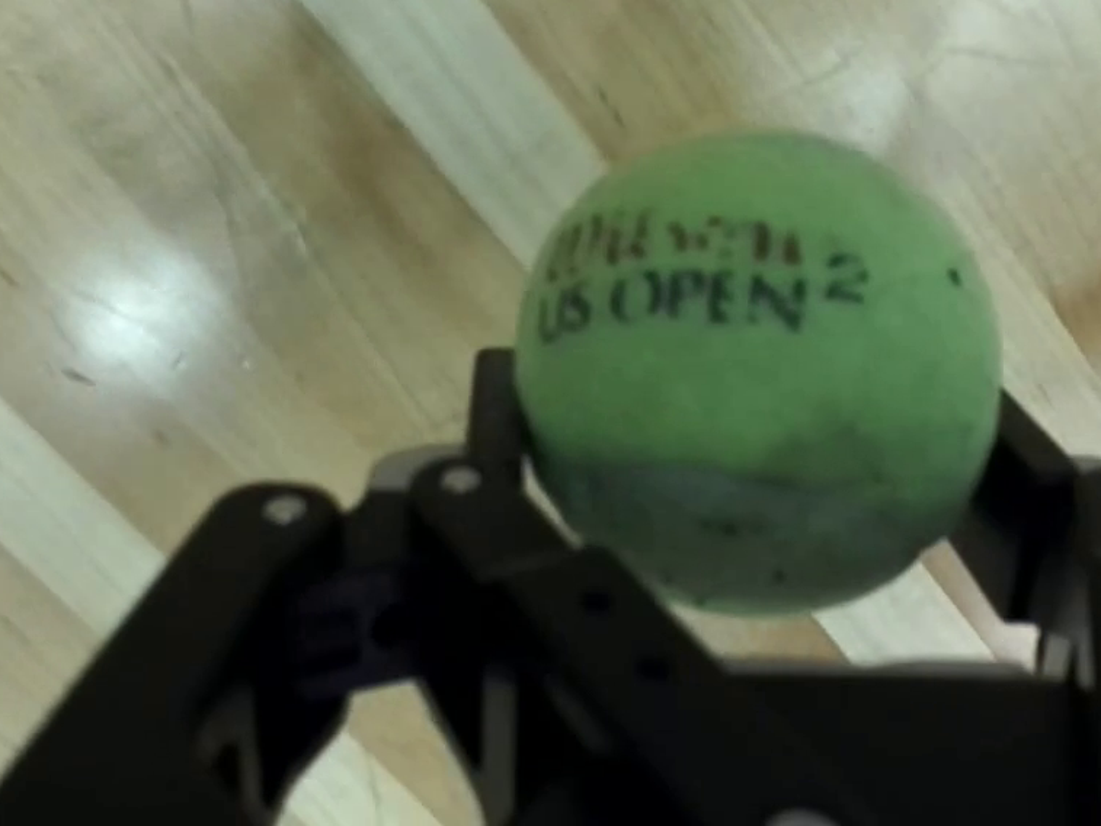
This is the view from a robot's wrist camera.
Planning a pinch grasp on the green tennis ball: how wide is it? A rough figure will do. Approximately 6 centimeters.
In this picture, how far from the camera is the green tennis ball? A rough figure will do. Approximately 12 centimeters.
